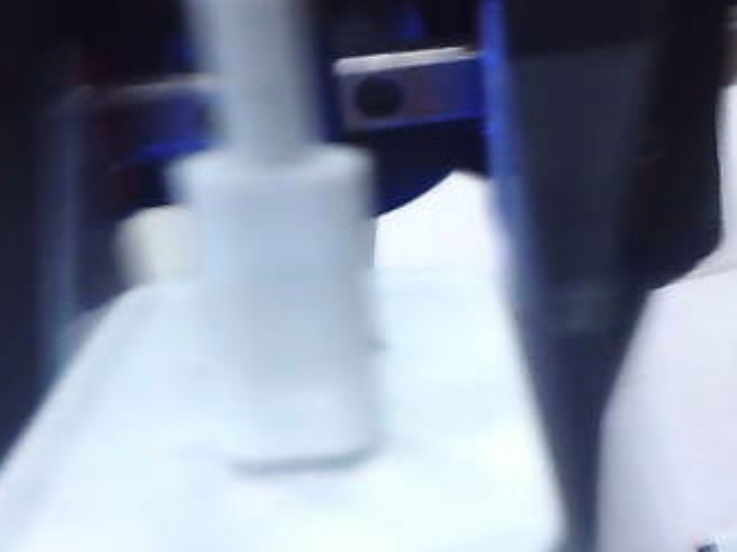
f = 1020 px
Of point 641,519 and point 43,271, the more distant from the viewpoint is point 641,519.
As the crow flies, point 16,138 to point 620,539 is 0.318 m.
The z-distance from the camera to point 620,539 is 0.371 m.
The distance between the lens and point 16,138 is 0.100 m.
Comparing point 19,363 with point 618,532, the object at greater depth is point 618,532.
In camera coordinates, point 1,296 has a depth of 0.091 m.
